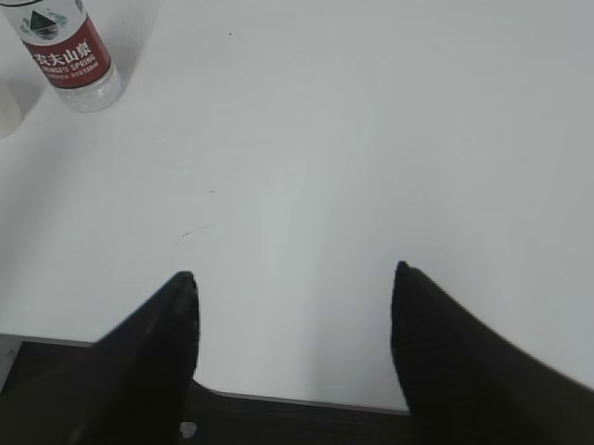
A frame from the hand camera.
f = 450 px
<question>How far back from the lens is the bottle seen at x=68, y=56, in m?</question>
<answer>~0.409 m</answer>
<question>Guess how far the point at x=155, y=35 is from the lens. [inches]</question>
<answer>~21.0 in</answer>
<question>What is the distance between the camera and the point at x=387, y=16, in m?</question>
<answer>~0.524 m</answer>
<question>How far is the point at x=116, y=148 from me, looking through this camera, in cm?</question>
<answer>~44.2 cm</answer>
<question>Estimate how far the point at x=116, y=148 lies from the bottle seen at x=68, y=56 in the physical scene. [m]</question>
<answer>~0.090 m</answer>
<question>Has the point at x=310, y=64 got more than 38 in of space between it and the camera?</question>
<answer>no</answer>
